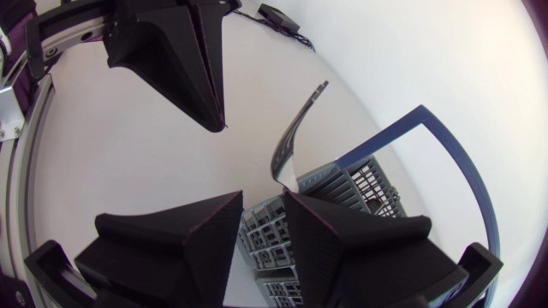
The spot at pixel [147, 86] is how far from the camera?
The camera sees the spot at pixel [147, 86] at a depth of 10.2 in.
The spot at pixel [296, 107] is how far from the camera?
The camera sees the spot at pixel [296, 107] at a depth of 16.6 in.
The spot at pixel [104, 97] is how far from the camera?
The camera sees the spot at pixel [104, 97] at a depth of 8.2 in.
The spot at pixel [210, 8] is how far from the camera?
The camera sees the spot at pixel [210, 8] at a depth of 3.5 in.
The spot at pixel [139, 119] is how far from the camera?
The camera sees the spot at pixel [139, 119] at a depth of 8.8 in.
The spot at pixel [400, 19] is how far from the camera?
The camera sees the spot at pixel [400, 19] at a depth of 19.0 in.
